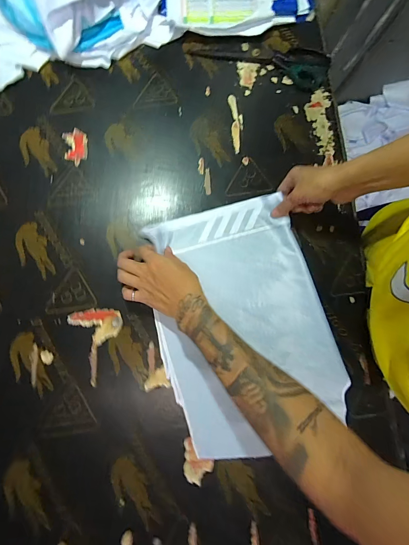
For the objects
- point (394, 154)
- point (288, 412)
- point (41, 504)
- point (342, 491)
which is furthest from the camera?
point (41, 504)

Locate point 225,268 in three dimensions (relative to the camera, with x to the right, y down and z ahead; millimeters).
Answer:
(31, -14, 539)

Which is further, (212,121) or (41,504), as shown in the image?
(212,121)

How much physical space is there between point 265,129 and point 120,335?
0.479 metres

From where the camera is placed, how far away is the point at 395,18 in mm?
812

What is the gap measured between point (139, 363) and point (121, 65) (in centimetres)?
59.1

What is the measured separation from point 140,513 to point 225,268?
1.340ft

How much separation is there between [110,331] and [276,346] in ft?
0.947

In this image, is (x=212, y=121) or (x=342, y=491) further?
(x=212, y=121)

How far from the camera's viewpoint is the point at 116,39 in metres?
0.523

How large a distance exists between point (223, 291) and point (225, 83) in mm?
426

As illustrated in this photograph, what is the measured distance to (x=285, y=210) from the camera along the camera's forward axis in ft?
1.706

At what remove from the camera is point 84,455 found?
18.47 inches

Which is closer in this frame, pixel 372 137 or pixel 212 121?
pixel 212 121

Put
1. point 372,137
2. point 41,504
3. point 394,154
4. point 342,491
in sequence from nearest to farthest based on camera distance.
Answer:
point 342,491, point 394,154, point 41,504, point 372,137

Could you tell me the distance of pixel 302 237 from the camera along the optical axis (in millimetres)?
557

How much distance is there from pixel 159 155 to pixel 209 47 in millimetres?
266

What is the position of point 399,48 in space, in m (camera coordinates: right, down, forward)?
(0.602, -0.715, 0.926)

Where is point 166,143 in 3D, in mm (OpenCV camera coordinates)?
(-80, -258, 541)

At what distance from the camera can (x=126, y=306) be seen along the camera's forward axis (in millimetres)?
509

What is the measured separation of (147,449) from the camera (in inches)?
19.30

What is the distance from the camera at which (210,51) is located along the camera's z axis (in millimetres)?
569

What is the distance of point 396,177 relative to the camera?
1.319ft
